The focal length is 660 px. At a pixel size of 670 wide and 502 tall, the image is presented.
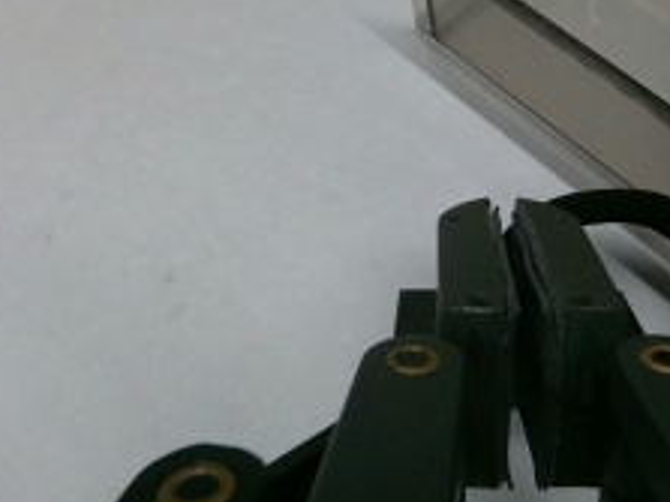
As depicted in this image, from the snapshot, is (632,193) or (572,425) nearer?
(572,425)

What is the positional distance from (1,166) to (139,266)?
4.3 centimetres

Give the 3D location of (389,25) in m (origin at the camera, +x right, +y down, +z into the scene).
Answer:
(0.013, -0.054, 0.153)

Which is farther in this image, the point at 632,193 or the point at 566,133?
the point at 566,133

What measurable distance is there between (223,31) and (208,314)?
7.1 centimetres

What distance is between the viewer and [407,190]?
0.135m

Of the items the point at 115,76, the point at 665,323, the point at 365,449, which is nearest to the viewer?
the point at 365,449

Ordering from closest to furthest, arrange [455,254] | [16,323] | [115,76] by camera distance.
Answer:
[455,254] → [16,323] → [115,76]

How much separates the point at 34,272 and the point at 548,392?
110mm

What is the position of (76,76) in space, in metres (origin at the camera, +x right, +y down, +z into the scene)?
(-0.060, -0.041, 0.163)

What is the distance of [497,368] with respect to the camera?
0.074 m

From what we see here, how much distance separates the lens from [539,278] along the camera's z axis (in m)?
0.080

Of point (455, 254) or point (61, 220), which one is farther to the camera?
point (61, 220)

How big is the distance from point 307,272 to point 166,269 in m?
0.029

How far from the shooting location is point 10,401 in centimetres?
13.4

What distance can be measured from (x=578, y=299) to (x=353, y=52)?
0.099 meters

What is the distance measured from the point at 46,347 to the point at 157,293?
0.074 feet

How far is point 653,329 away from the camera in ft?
0.374

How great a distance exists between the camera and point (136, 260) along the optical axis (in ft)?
0.461

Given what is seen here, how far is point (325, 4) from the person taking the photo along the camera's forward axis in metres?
0.159

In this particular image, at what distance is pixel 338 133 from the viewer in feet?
0.471

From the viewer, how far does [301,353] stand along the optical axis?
126 mm

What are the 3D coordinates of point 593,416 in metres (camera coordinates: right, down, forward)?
(0.029, 0.019, 0.071)
